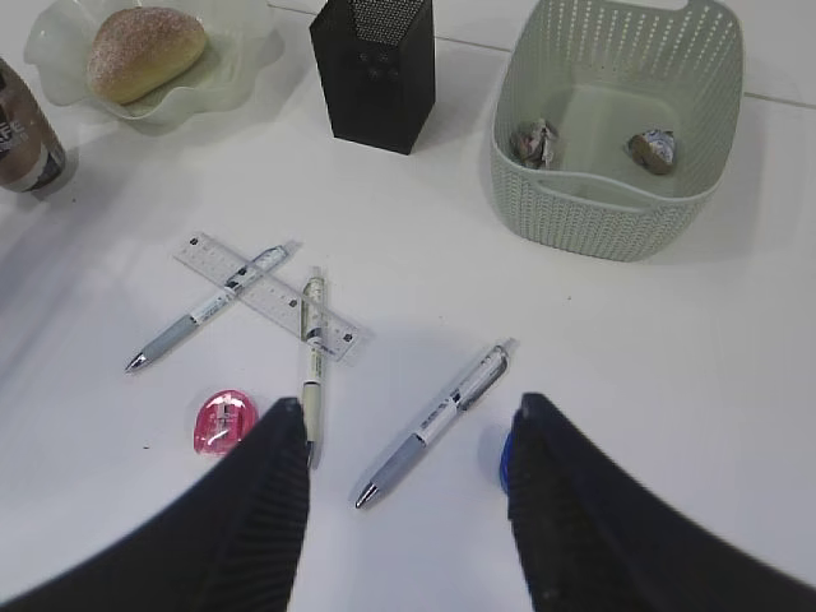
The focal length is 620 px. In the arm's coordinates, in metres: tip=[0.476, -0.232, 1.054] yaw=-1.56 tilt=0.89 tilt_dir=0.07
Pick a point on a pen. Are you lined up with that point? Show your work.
Pen: at (491, 366)
Where the gripper would land if lowered vertically: (430, 535)
Gap right in the image ~ 0.044 m
Gap up in the image ~ 0.103 m
Image right, in the arm's axes = (cos(yaw), sin(yaw)) = (cos(-1.56), sin(-1.56)) = (0.011, -1.000)
Image up, in the arm's axes = (-sin(yaw), cos(yaw)) = (1.000, 0.011)
Move = gap right * image right + gap up * image up = 0.044 * (0.011, -1.000) + 0.103 * (1.000, 0.011) = (0.103, -0.043) m
Goal = tip + move = (0.476, -0.232) + (0.103, -0.043) = (0.579, -0.275) m
Length of the move = sqrt(0.103**2 + (-0.043)**2) = 0.112 m
Lined up (within 0.02 m)? 0.112 >= 0.02, so no
